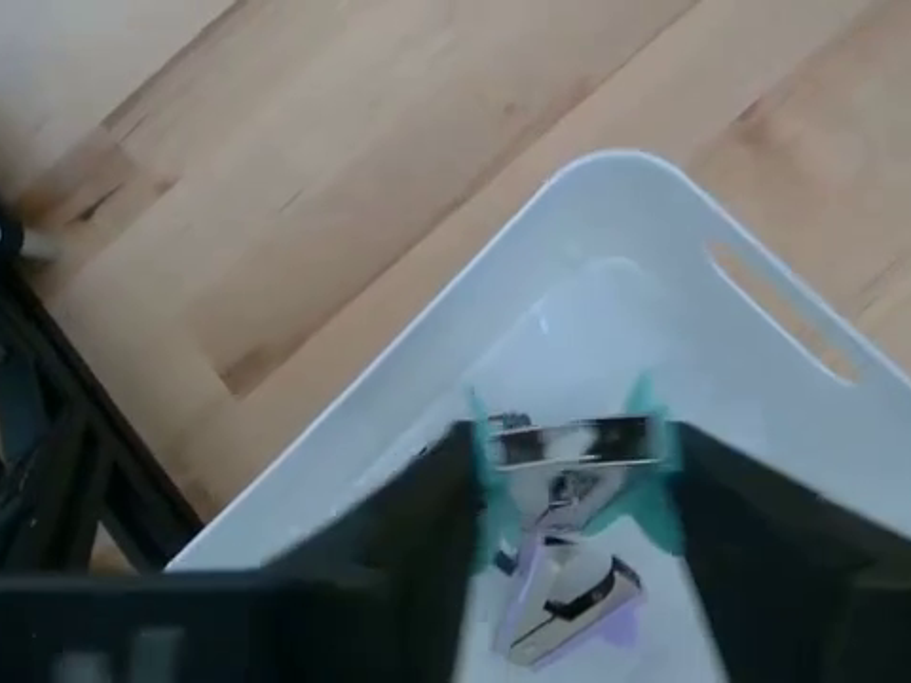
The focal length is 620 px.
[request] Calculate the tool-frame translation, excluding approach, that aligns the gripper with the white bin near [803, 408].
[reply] The gripper should go 9.0 centimeters right and 4.0 centimeters down.
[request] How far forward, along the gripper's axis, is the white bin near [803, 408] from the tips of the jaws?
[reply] Roughly 10.2 centimeters.
